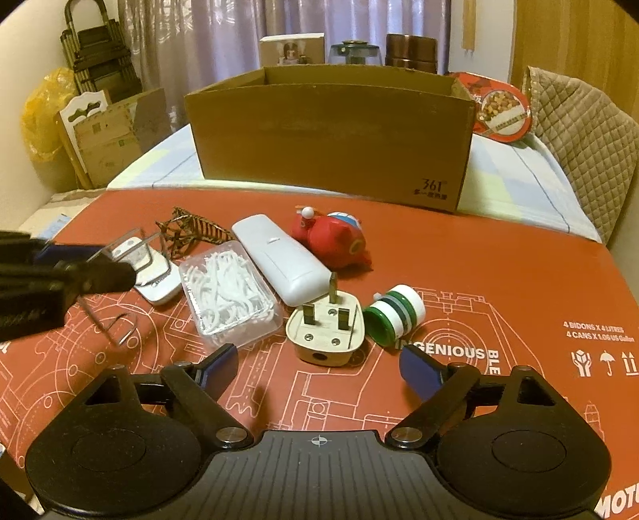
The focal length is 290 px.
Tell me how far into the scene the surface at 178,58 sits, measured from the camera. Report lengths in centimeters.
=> approximately 123.3 cm
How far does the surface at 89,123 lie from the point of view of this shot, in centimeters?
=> approximately 86.1 cm
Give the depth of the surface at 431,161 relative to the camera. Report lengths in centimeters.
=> approximately 26.8 cm
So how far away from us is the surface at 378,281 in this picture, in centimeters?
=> approximately 23.8 cm
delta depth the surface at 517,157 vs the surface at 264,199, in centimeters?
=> approximately 9.6 cm
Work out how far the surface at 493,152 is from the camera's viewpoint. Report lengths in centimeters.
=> approximately 43.8 cm
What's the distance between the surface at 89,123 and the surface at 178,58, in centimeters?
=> approximately 72.5 cm
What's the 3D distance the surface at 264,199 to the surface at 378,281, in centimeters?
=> approximately 17.4 cm
